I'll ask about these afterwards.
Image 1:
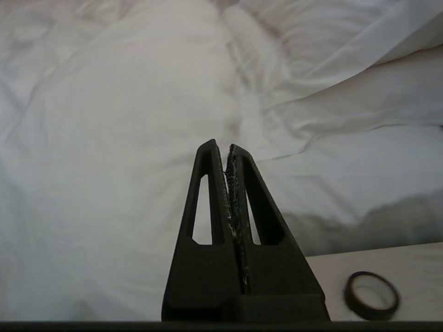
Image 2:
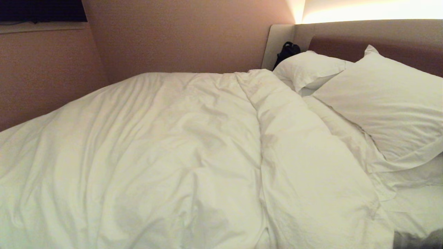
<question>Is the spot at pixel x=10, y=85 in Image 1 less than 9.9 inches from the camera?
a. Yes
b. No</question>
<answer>b. No</answer>
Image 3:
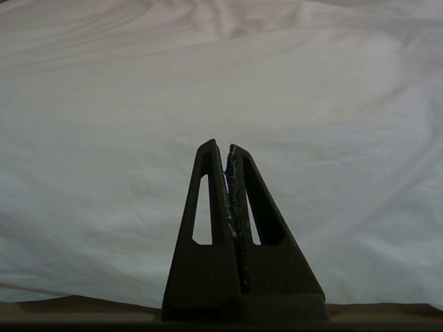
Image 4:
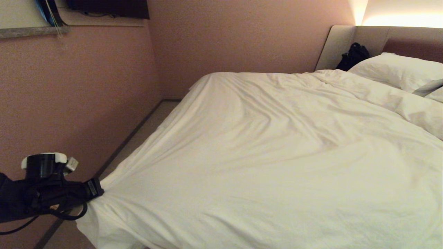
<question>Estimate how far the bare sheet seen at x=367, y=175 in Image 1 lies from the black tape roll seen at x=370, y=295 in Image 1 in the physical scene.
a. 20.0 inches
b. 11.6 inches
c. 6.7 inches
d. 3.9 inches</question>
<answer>c. 6.7 inches</answer>
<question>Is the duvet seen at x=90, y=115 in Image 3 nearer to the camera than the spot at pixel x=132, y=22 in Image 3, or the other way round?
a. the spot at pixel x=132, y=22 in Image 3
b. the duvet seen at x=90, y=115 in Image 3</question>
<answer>b. the duvet seen at x=90, y=115 in Image 3</answer>
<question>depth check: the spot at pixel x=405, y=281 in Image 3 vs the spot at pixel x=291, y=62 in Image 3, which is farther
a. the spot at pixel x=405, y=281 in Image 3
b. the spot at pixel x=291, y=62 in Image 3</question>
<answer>b. the spot at pixel x=291, y=62 in Image 3</answer>
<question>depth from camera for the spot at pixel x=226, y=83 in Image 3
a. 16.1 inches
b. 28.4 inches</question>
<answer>a. 16.1 inches</answer>
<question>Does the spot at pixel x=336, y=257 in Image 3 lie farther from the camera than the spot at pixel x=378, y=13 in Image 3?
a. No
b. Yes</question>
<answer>a. No</answer>
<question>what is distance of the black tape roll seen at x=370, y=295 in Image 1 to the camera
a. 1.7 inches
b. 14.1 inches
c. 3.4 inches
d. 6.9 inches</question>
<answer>b. 14.1 inches</answer>
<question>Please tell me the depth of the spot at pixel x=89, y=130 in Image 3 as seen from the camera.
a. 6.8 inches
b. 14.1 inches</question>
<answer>b. 14.1 inches</answer>
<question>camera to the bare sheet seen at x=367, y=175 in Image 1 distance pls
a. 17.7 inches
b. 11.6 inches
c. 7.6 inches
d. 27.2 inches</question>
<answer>a. 17.7 inches</answer>
